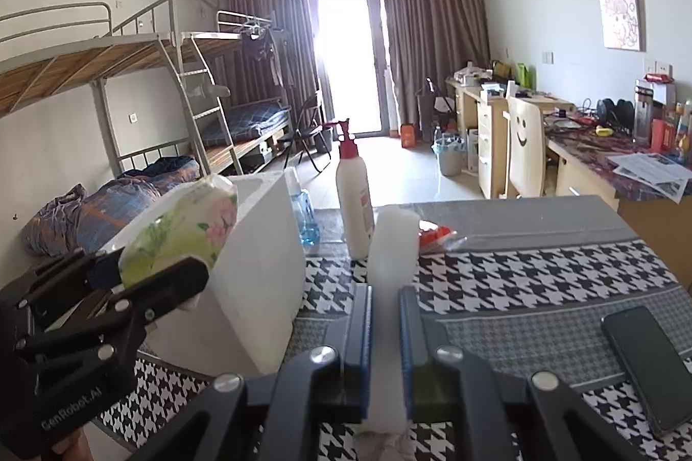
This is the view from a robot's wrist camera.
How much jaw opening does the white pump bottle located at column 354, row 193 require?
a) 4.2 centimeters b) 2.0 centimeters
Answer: a
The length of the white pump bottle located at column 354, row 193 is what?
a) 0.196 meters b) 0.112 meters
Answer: a
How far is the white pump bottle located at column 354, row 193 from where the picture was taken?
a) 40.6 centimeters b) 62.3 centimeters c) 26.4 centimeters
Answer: a
